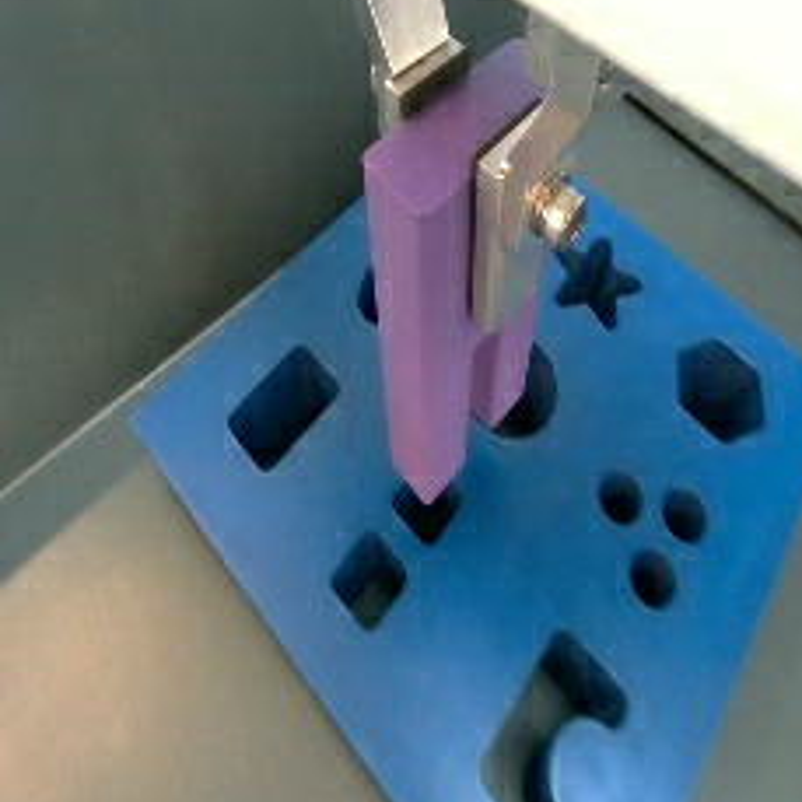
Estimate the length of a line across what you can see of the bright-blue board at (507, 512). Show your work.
True span ≈ 22.8 cm
Endpoints: (324, 696), (723, 297)
Span in pixels = √((723 - 324)² + (696 - 297)²) = 564 px
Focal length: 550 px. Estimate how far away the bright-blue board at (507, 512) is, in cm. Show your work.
Depth = focal length × true span / span in pixels = 550 × 22.8 / 564 = 22.2 cm
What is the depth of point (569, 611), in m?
0.204
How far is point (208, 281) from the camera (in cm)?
30.3
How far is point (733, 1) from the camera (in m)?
0.062
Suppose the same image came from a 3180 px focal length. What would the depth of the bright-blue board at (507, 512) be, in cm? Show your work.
Depth = focal length × true span / span in pixels = 3180 × 22.8 / 564 = 128.6 cm
